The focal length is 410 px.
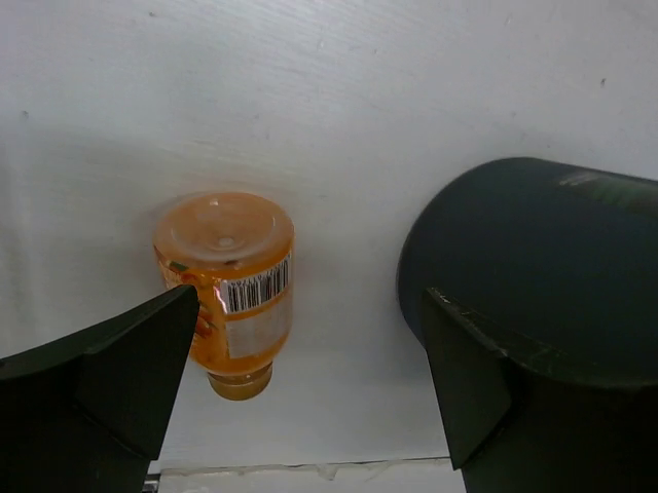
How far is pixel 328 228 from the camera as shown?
25.0 cm

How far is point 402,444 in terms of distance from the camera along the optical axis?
0.358 metres

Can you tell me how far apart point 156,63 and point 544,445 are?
0.681ft

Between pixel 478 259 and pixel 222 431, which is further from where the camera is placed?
pixel 222 431

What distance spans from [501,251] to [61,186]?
8.76 inches

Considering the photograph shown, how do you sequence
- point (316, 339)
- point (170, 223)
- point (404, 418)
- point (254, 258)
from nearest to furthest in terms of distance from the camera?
point (254, 258)
point (170, 223)
point (316, 339)
point (404, 418)

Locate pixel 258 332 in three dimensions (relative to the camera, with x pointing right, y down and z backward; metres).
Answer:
(-0.029, 0.038, -0.189)

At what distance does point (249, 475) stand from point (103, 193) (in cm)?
23.9

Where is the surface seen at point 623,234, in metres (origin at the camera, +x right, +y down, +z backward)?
(0.125, -0.006, -0.165)

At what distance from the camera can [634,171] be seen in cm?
30.4

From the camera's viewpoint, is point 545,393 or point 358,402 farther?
point 358,402

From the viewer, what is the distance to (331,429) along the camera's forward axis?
324 mm

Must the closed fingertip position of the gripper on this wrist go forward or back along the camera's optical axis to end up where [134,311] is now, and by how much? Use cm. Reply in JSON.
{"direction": "back", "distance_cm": 3.4}

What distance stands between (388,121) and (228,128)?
9.1 centimetres

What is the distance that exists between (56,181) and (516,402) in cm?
21.7

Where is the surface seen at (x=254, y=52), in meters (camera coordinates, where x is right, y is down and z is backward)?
(-0.033, -0.098, -0.199)

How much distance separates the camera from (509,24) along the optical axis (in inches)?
9.04

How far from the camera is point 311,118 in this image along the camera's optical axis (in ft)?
0.722

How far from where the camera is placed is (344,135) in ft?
0.751

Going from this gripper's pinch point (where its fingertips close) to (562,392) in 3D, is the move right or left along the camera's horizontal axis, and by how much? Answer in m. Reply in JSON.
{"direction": "right", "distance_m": 0.042}

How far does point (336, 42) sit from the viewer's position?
0.682ft

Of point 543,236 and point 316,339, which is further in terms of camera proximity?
point 316,339

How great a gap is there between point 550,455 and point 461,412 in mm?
42

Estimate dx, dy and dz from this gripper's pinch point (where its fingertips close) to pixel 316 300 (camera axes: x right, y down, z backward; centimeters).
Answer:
(0.2, 1.7, -12.0)

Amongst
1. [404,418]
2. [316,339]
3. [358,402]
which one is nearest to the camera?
[316,339]

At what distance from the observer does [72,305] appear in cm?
22.5

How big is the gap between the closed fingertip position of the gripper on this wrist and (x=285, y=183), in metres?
0.099
